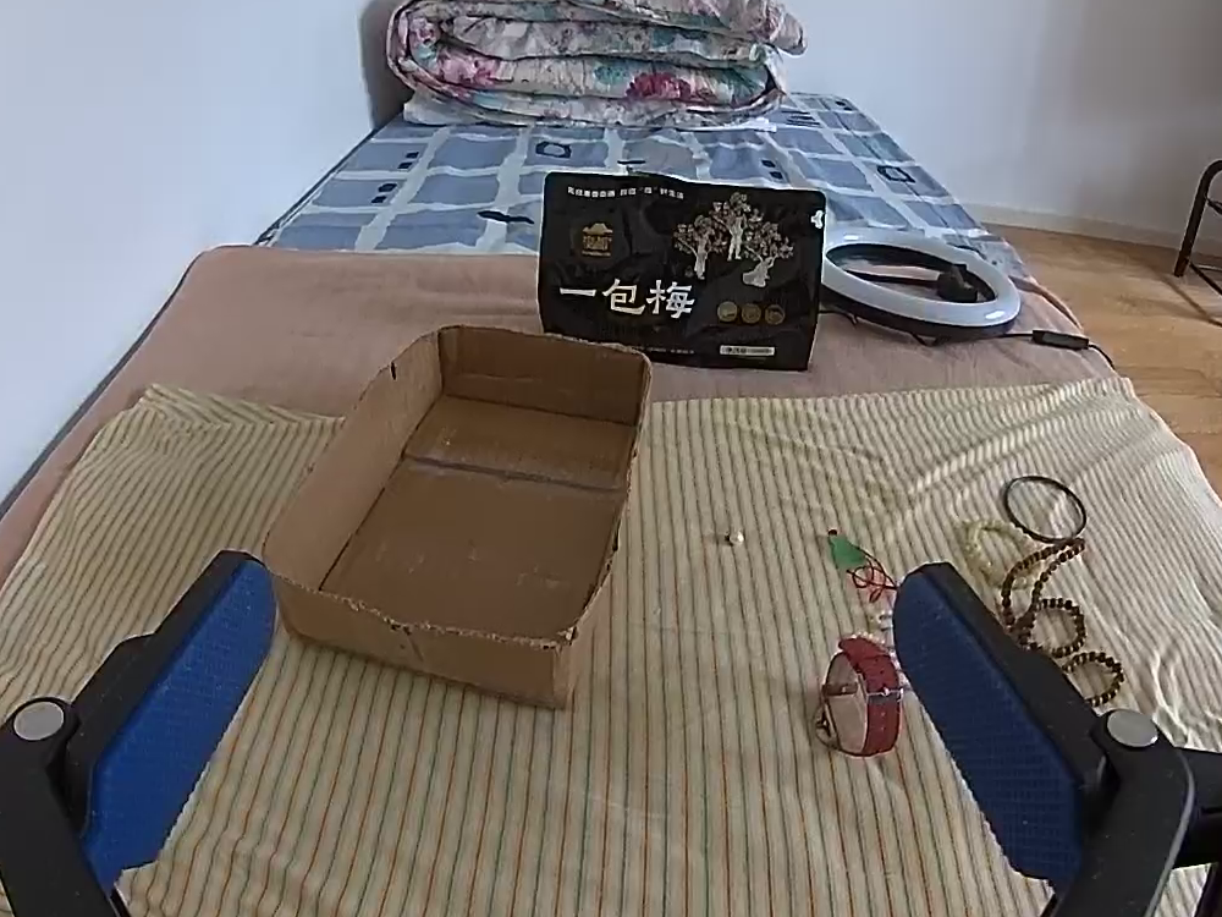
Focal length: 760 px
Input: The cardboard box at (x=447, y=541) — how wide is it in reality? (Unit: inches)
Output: 7.3 in.
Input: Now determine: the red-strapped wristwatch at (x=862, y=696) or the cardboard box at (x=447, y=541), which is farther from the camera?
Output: The cardboard box.
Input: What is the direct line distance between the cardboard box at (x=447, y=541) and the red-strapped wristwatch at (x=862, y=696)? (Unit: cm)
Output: 25.7 cm.
